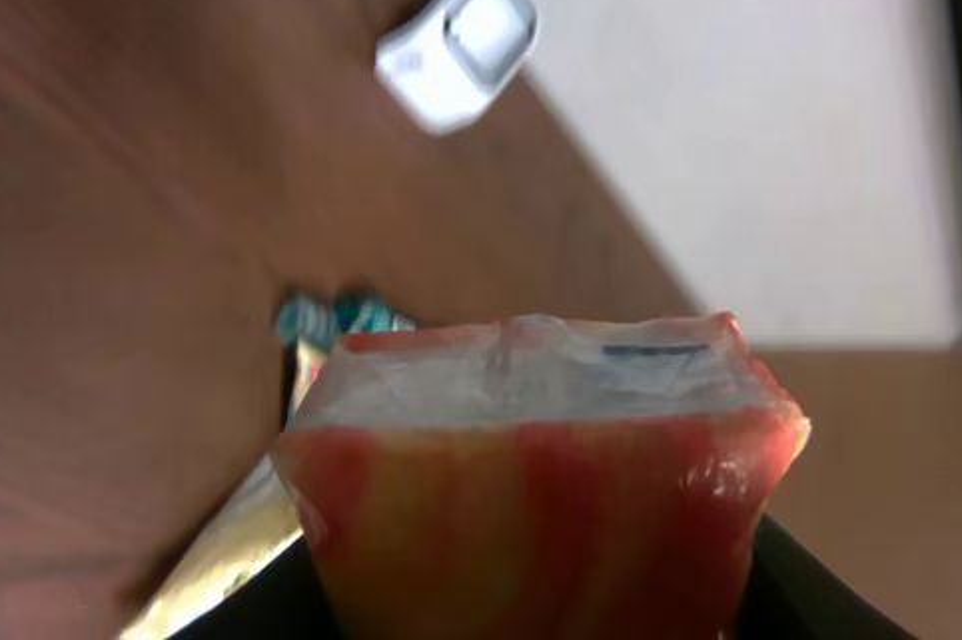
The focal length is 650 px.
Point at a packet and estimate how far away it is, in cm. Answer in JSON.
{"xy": [539, 471], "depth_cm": 6.2}
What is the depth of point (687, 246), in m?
0.915
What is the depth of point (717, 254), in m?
0.908
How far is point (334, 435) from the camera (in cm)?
6.4
